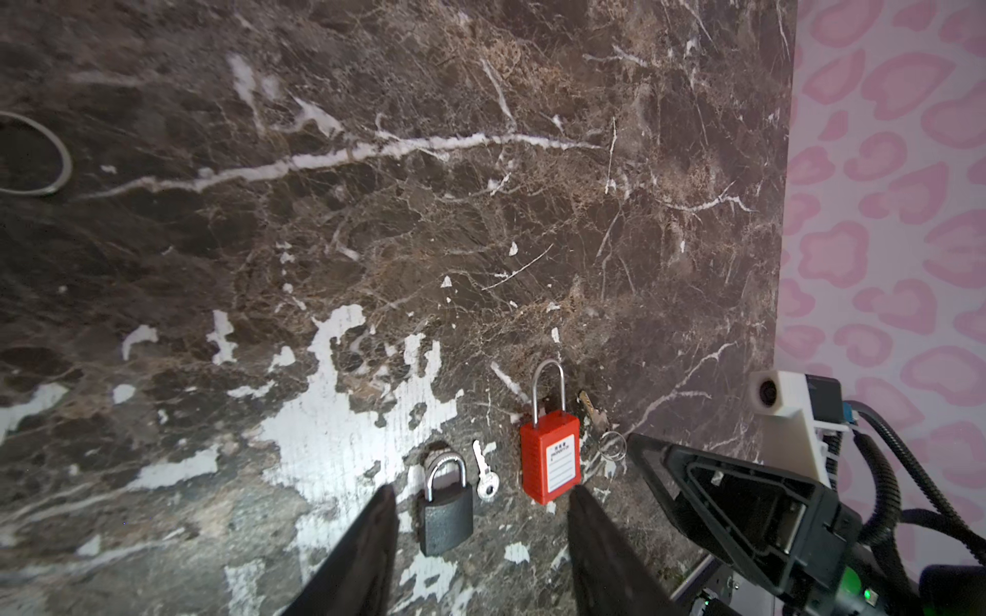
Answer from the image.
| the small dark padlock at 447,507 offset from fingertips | 17 mm to the left / 92 mm down / 65 mm forward |
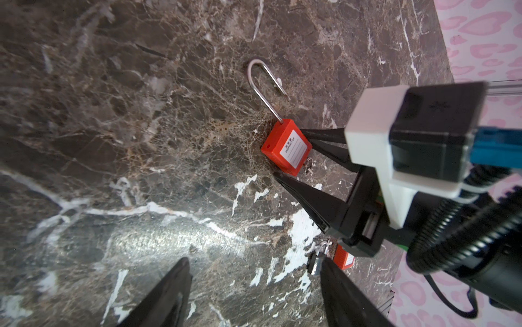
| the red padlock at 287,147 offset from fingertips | 35 mm to the right / 20 mm up / 108 mm forward |
